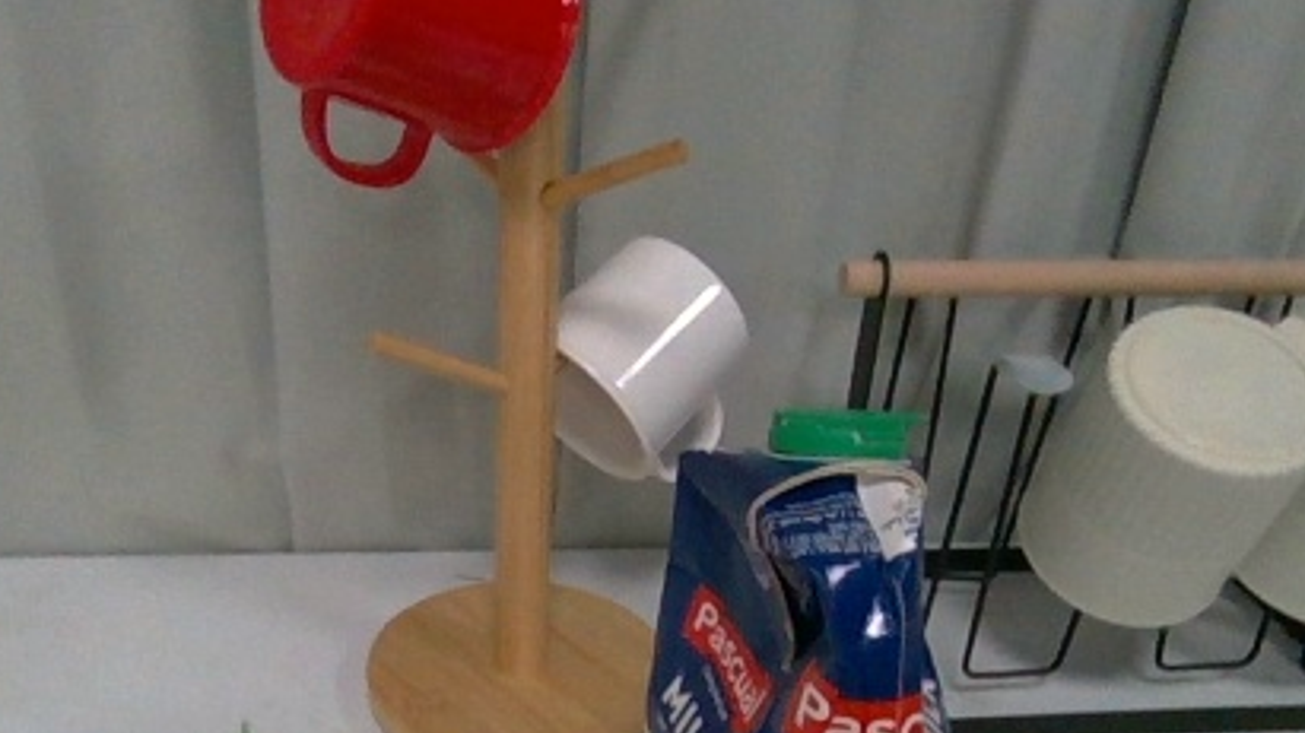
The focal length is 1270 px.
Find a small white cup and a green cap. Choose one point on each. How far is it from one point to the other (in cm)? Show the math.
Small white cup: pixel (655, 334), depth ≈ 45.7 cm
Green cap: pixel (804, 433), depth ≈ 28.7 cm
Gap across the image ≈ 5.3 cm
Depth gap = 45.7 − 28.7 = 17.0 cm
Total distance = √(gap across the image² + depth gap²) = √(5.3² + 17.0²) = 17.8 cm
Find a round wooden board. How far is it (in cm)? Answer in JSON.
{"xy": [452, 709], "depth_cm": 49.4}
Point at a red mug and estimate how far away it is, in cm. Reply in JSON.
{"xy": [423, 1], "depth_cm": 33.6}
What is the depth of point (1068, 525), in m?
0.460
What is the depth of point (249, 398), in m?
0.553
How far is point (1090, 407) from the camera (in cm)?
43.4
